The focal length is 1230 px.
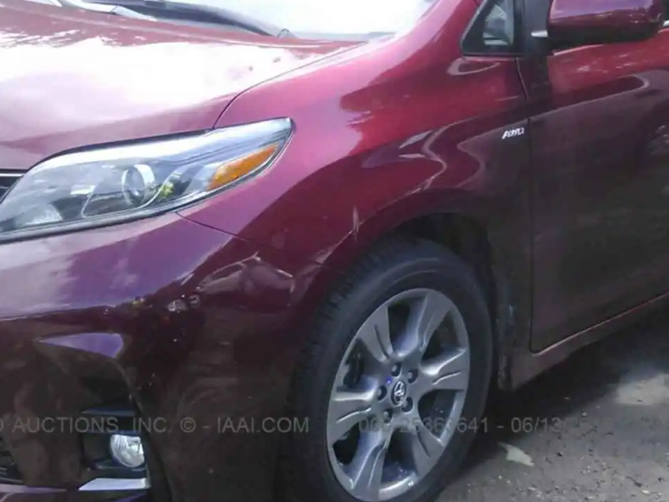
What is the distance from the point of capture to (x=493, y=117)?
127 inches

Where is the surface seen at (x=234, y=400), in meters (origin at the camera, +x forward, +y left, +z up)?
(2.75, 0.22, -0.33)

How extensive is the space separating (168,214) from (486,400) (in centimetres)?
140

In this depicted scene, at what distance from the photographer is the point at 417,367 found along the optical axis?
10.5ft

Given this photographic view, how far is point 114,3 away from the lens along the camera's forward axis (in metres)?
3.61

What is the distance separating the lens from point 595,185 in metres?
3.60

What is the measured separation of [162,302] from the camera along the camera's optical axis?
2.60 m

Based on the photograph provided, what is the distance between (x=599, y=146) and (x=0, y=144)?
5.68 feet

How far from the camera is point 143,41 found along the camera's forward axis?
10.4ft

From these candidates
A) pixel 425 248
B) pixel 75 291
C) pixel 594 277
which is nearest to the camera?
pixel 75 291

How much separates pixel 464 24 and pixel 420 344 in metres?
0.84

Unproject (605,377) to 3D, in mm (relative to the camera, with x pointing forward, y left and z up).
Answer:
(4388, -960, -444)

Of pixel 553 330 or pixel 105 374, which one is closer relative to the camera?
pixel 105 374

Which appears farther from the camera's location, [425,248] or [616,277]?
[616,277]

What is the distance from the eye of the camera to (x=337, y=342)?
288 cm

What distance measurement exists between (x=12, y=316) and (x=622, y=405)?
2.30m

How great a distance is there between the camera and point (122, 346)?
2591 millimetres

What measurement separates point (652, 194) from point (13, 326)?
212 cm

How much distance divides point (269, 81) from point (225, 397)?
73cm

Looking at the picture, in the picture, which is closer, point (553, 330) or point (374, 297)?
point (374, 297)

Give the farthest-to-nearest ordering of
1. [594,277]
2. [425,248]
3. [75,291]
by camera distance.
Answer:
[594,277] → [425,248] → [75,291]

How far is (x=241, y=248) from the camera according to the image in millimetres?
2673

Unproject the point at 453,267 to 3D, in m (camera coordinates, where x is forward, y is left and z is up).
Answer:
(3.17, -0.31, -0.04)
